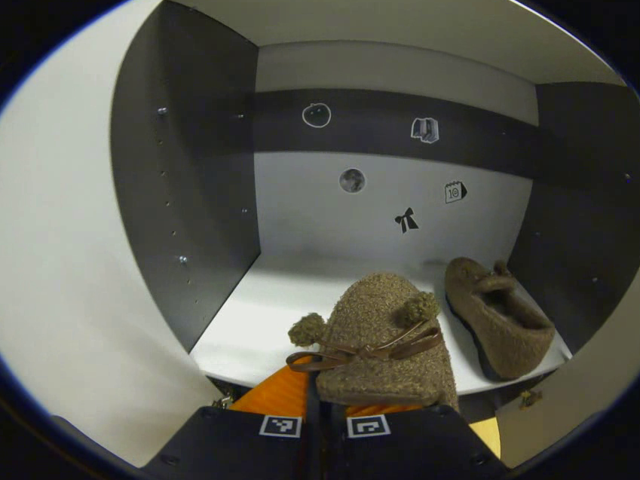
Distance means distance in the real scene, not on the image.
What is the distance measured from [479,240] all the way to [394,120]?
0.28 meters

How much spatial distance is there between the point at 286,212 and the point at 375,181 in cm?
15.4

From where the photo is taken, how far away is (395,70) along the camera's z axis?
259 millimetres

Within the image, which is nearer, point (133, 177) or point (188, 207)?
point (133, 177)

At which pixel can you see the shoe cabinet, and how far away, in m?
(182, 192), 0.200 m

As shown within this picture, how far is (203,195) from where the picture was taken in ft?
0.78

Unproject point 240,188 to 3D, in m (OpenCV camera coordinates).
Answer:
(-0.115, -0.084, 0.330)

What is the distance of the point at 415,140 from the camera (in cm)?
31.1

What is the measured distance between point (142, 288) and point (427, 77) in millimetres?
447

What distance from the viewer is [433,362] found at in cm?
9.9

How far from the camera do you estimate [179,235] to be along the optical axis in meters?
0.20

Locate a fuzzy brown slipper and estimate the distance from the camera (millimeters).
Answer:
(382, 339), 117 millimeters

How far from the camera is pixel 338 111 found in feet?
1.00

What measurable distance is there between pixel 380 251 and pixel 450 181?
0.588ft

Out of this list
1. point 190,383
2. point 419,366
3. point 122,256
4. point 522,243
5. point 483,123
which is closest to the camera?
point 419,366

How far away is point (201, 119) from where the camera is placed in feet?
0.66

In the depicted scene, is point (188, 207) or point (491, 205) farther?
point (491, 205)

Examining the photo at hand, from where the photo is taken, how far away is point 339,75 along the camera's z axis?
10.83 inches

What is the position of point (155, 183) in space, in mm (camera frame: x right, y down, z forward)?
(-135, -52, 159)
